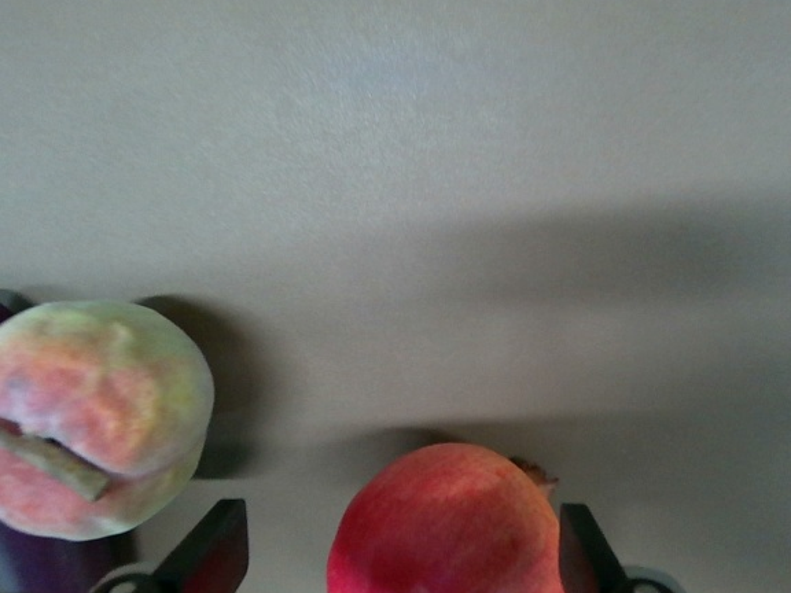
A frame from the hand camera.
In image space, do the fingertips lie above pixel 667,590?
yes
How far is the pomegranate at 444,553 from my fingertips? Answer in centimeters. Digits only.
2.2
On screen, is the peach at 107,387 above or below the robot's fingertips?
above
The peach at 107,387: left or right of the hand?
left
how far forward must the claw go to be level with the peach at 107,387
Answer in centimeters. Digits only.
0.9
